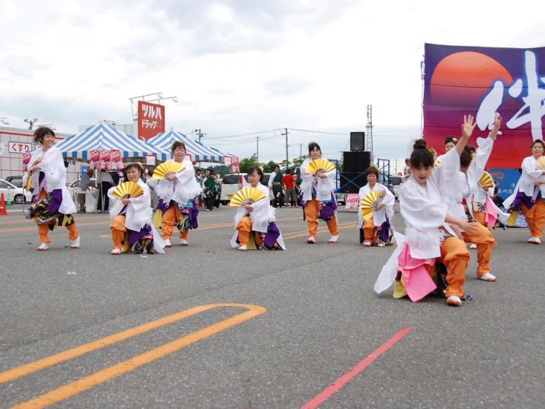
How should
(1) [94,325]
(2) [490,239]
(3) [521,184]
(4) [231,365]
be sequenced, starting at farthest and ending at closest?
(3) [521,184]
(2) [490,239]
(1) [94,325]
(4) [231,365]

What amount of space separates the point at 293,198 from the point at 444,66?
39.0ft

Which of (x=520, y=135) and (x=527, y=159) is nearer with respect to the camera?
(x=527, y=159)

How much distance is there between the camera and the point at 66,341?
357cm

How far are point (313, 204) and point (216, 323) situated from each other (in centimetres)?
638

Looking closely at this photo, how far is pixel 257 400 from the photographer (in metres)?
2.65

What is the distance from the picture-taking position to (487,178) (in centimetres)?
946

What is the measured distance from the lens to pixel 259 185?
9110 mm

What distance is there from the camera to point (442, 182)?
516 cm

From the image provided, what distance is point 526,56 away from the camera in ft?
50.0

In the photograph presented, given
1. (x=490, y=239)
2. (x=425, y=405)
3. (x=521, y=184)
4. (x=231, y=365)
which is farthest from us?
(x=521, y=184)

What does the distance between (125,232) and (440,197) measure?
4.81 metres

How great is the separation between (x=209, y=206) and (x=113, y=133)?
480 centimetres

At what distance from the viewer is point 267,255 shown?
820 centimetres

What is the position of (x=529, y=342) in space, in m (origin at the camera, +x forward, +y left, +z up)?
(3.65, -1.67, -0.90)

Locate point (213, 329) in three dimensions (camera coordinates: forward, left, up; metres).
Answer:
(3.89, 0.41, -0.86)

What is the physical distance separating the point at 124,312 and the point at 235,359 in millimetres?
1513

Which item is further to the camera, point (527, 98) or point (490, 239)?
point (527, 98)

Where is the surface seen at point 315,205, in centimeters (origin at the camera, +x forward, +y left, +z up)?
(1026, -78, -2)

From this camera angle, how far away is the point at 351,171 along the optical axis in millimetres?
22166

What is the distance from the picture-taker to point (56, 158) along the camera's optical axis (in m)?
8.61

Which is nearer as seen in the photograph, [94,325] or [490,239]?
[94,325]

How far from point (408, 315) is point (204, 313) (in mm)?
1587
